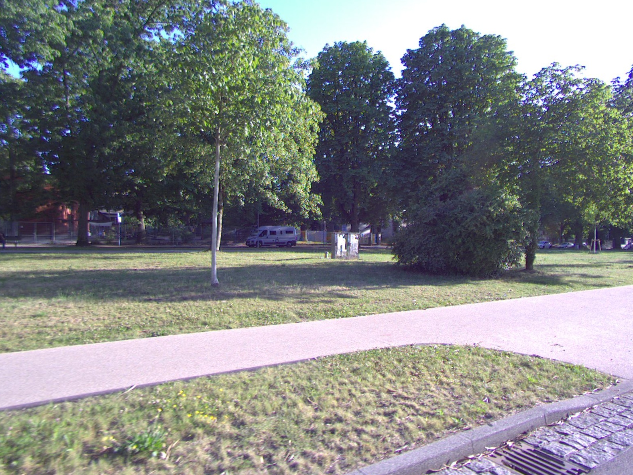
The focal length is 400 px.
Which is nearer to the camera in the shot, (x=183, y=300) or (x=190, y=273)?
(x=183, y=300)

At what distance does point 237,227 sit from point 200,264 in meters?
42.9

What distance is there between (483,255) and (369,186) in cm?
2596

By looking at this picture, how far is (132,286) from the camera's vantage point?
7.83 meters

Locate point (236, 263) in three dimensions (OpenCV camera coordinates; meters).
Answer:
(-2.90, 0.91, 14.10)

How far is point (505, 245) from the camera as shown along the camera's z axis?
39.3 ft

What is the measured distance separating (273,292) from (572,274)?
1141 centimetres

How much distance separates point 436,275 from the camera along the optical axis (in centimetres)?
1222

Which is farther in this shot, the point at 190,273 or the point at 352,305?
the point at 190,273

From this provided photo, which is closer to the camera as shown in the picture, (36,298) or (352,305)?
(36,298)

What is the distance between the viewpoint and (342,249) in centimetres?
1955

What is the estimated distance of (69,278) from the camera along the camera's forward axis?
8.75m

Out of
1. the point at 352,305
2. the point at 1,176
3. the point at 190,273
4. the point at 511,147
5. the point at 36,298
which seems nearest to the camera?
the point at 36,298

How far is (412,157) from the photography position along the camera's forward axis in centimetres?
3455

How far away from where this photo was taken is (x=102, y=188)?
2721 cm

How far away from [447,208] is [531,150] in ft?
14.0

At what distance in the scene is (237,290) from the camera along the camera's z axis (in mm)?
7587

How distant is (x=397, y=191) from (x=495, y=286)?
2468 centimetres

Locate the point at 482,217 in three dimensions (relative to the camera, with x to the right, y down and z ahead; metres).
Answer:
(4.85, -0.56, 11.92)

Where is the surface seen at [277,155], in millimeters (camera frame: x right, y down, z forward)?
(-1775, -3601, 18064)

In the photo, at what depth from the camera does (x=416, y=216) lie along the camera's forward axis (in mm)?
13633

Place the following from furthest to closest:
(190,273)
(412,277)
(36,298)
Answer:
(412,277) > (190,273) > (36,298)

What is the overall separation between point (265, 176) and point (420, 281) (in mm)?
8341
